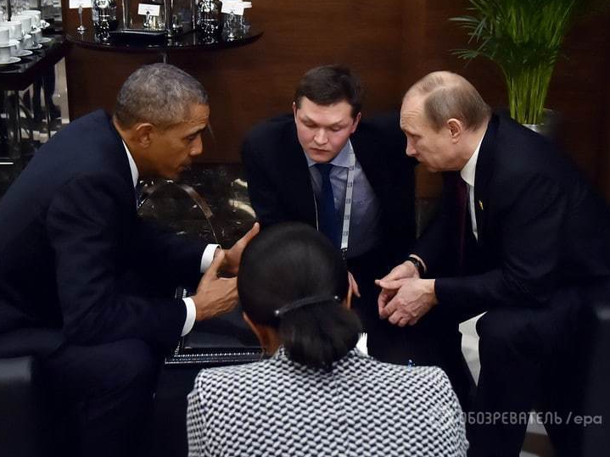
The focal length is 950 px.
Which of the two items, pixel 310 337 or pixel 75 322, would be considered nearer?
pixel 310 337

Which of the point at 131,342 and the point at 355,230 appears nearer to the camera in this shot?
the point at 131,342

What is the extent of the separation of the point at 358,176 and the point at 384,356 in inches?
25.1

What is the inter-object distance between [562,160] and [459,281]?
446mm

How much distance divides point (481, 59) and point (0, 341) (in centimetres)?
344

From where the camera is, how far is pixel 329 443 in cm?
153

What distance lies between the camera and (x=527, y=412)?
8.76 feet

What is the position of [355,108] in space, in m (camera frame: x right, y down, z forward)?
(0.15, -0.36, 2.89)

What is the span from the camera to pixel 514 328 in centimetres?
259

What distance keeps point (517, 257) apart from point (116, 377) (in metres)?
1.11

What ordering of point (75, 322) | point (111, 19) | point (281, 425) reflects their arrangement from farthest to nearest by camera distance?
1. point (111, 19)
2. point (75, 322)
3. point (281, 425)

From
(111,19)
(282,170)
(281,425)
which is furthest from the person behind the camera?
(111,19)

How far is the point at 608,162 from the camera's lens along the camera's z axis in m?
5.25

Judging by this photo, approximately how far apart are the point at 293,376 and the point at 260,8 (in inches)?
175

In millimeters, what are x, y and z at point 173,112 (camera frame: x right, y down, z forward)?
(-345, -305, 2482)

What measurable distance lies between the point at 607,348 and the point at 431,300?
0.56 metres

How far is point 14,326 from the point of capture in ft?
8.02

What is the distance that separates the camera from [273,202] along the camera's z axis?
3.11 meters

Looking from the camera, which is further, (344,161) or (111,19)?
(111,19)

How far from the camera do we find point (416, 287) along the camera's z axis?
2776 millimetres

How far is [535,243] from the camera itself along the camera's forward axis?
2563 mm

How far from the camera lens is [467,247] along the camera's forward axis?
9.65 ft

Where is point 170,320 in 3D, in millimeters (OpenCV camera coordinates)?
(-353, 243, 2486)
